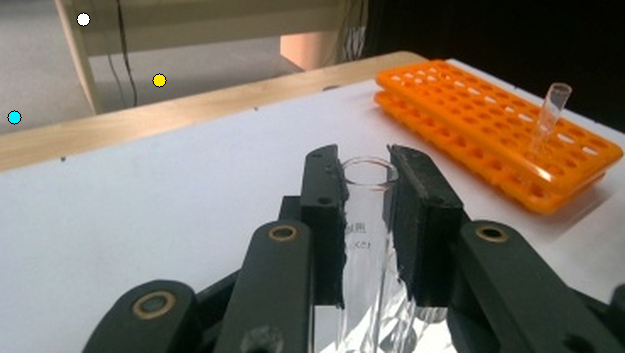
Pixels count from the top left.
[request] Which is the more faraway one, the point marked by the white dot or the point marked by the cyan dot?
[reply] point marked by the cyan dot
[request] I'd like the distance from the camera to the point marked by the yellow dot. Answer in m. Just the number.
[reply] 1.98
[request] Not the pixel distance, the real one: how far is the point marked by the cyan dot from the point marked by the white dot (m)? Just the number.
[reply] 0.68
